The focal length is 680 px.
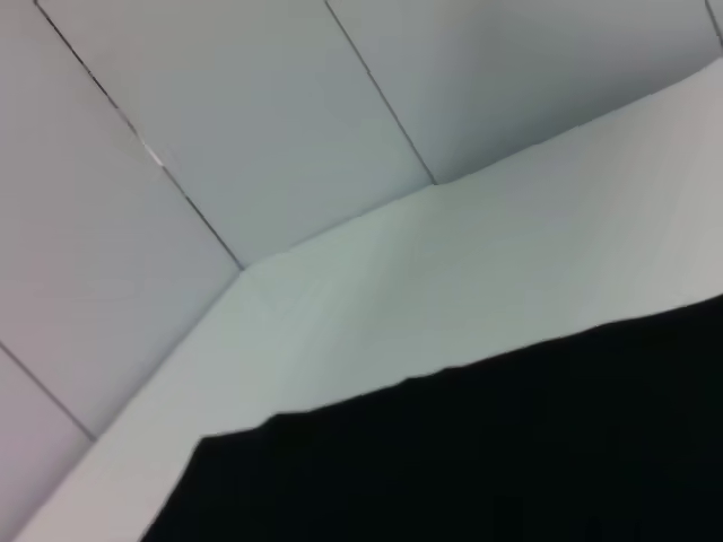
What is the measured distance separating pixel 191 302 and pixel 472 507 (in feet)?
2.534

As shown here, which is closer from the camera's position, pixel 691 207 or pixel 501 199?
pixel 691 207

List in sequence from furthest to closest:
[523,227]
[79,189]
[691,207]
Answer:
[79,189] → [523,227] → [691,207]

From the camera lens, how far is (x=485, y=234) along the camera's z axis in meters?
0.733

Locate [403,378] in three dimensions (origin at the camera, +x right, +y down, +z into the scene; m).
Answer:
(0.030, 0.090, 0.582)

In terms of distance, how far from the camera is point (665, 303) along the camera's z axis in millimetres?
464

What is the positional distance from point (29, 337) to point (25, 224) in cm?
15.1

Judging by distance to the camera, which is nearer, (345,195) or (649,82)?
(649,82)

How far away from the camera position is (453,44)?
841 millimetres

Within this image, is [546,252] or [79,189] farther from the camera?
[79,189]

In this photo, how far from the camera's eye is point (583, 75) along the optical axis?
81.7 cm

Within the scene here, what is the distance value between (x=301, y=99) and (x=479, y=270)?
428 millimetres

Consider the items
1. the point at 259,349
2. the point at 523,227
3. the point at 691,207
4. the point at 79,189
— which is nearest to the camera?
the point at 691,207

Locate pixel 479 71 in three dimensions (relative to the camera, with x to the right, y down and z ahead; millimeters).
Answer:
(137, -249, 852)

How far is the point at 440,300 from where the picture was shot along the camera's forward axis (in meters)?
0.665

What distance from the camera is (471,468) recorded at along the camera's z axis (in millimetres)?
433

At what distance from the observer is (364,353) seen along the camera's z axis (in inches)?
26.22

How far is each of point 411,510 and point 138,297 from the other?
703 mm

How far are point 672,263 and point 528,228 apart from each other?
0.199 meters

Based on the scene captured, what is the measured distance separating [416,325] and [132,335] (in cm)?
52.4

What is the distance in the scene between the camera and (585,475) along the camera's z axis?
376 mm

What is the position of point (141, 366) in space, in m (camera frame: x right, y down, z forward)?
(-0.330, 0.137, 1.002)

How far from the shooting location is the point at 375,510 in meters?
0.452
